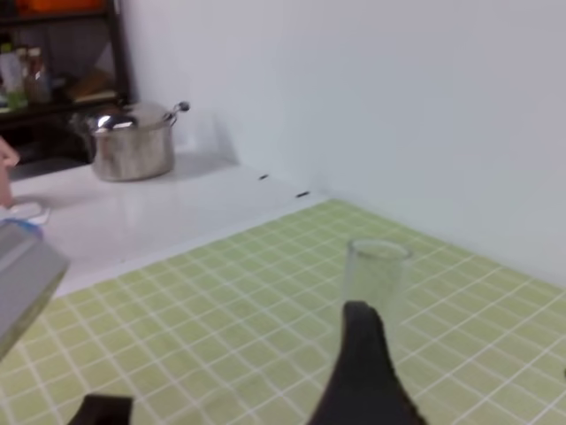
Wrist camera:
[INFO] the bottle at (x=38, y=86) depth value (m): 1.6
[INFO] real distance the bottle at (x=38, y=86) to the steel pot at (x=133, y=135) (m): 0.7
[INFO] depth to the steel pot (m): 1.1
